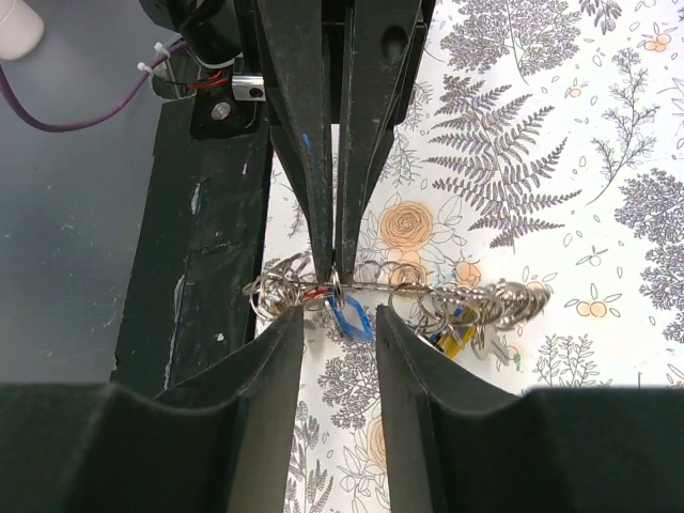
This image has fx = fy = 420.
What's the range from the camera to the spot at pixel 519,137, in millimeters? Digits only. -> 307
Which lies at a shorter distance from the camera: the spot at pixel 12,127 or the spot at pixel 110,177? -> spot at pixel 110,177
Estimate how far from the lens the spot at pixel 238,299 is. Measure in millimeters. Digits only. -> 329
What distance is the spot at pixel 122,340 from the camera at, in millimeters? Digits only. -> 345
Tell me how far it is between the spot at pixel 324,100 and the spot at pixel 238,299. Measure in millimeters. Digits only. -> 226
